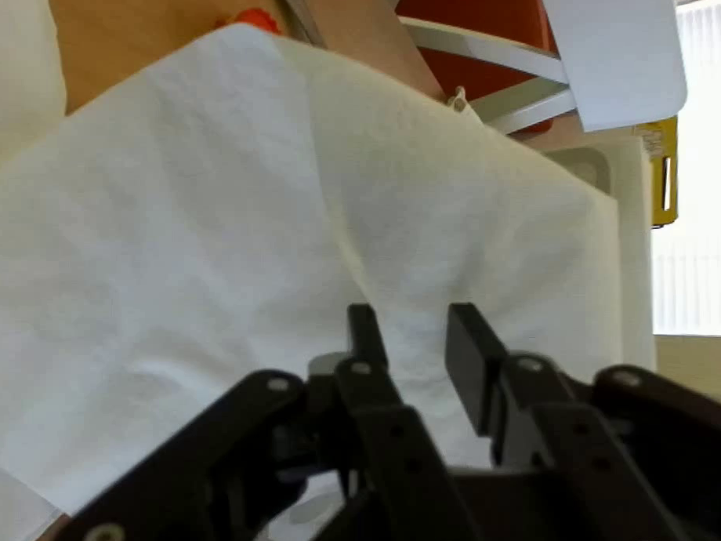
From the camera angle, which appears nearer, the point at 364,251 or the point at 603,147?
the point at 364,251

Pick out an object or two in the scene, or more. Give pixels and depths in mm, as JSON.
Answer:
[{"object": "creased white sheet", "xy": [184, 204], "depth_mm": 164}]

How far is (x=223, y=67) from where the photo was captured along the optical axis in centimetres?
15.3

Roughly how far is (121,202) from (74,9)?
83mm

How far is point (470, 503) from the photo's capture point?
0.089 meters

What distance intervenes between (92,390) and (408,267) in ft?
0.326

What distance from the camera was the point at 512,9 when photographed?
0.556 m

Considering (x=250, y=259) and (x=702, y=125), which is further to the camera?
(x=702, y=125)

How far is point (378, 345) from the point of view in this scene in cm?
14.1

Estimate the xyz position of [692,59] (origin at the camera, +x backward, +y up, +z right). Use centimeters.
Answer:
(-142.7, 49.6, 77.7)

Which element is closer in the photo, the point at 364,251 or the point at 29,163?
the point at 29,163

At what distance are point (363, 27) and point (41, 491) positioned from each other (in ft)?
1.025

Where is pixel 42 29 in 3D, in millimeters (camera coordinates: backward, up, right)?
(-152, 67, -88)

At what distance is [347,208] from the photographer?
16.3 cm

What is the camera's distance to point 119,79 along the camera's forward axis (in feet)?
0.660

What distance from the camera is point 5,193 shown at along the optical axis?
13.1 cm

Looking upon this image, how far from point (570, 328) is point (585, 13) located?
42.4cm

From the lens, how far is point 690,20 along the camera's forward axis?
1460 mm
